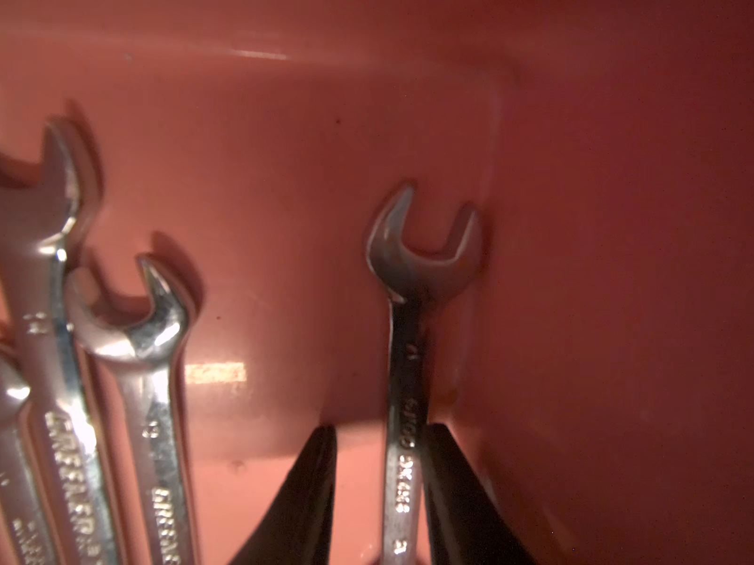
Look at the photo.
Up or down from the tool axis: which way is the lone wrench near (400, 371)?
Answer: Up
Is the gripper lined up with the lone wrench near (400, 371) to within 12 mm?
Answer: No
